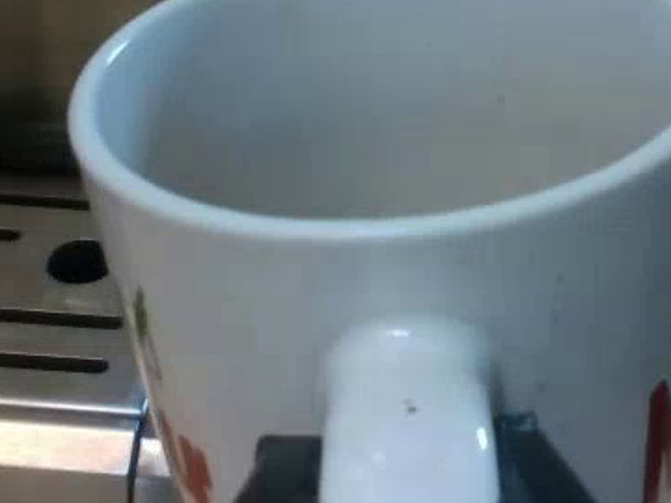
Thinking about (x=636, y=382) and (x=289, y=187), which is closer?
(x=636, y=382)

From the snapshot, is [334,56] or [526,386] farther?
[334,56]

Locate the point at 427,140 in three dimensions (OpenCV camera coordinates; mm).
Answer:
(15, -18, 188)

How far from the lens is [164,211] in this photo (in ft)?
0.420

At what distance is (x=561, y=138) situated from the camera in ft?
0.588

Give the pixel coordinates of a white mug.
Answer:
(407, 218)

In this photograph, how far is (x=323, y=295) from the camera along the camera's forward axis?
0.121 meters

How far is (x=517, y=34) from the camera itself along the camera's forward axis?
0.576ft

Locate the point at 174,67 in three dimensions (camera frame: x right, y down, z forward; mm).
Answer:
(-23, -27, 166)

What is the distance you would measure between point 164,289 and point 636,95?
0.075 m

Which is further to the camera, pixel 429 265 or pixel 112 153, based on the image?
pixel 112 153

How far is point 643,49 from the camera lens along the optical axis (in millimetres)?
161

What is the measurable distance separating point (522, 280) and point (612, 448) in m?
0.036

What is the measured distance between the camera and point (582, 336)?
12.9 centimetres

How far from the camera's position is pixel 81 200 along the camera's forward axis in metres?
0.353

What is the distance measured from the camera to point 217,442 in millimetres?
144

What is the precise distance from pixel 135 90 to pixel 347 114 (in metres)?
0.038
